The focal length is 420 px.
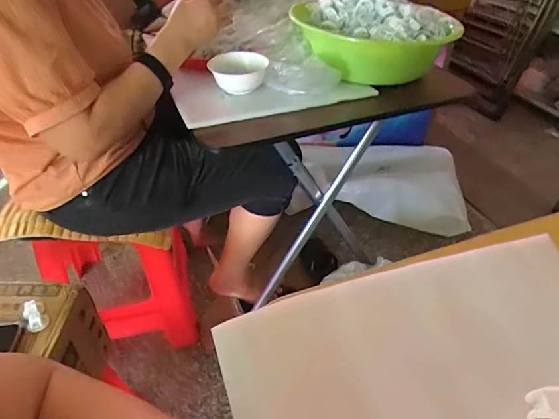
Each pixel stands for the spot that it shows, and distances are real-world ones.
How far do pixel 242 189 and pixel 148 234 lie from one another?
0.229 meters

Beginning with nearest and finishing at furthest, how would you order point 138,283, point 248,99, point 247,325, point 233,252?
point 247,325 < point 248,99 < point 233,252 < point 138,283

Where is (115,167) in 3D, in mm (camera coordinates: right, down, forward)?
(-300, -77, 775)

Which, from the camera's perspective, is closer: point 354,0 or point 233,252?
point 354,0

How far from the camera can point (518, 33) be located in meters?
2.016

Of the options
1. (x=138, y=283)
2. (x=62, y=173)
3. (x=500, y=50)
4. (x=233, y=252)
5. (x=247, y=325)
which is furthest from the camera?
(x=500, y=50)

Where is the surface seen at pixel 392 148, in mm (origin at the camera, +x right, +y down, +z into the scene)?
(443, -239, 1656)

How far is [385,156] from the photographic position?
5.478 feet

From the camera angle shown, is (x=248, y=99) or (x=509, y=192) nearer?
(x=248, y=99)

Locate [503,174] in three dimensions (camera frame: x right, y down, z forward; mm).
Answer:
(1155, -183, 2185)

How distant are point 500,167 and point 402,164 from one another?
0.814 m

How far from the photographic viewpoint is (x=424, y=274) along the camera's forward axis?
394mm

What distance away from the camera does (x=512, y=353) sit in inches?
15.03

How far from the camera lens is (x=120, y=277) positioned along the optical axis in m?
1.480

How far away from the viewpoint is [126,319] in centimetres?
105.9

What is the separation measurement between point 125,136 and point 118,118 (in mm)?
44

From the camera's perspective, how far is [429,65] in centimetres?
87.7

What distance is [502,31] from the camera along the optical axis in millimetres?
2020

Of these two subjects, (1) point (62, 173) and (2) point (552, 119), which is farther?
(2) point (552, 119)

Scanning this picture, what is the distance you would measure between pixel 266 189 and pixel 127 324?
0.507 meters

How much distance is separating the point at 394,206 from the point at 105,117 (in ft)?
3.525

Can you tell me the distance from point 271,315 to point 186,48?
24.97 inches

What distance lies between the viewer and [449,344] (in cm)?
38.5
